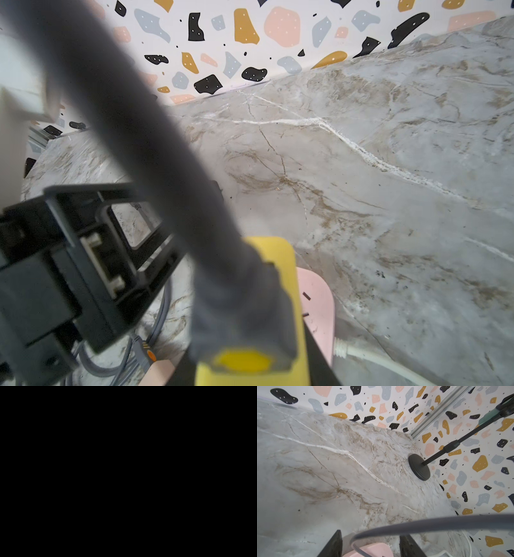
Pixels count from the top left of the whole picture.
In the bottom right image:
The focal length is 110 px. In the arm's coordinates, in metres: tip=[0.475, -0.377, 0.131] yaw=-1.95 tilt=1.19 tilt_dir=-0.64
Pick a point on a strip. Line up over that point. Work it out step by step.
Strip: at (382, 553)
Spot straight below the gripper: (332, 545)
Error right in the image ~ 0.075 m
Error up in the image ~ -0.010 m
Image right, in the arm's axes = (cos(yaw), sin(yaw)) = (cos(-1.95), sin(-1.95)) = (-0.370, -0.929)
Image up, in the arm's axes = (-sin(yaw), cos(yaw)) = (0.929, -0.370)
Move = error right * image right + error up * image up = 0.075 * (-0.370, -0.929) + (-0.010) * (0.929, -0.370) = (-0.037, -0.066) m
New position = tip + move = (0.475, -0.377) + (-0.037, -0.066) = (0.438, -0.443) m
Distance to move = sqrt((-0.037)**2 + (-0.066)**2) = 0.076 m
Lined up to begin with (within 0.02 m)? 0.076 >= 0.02, so no
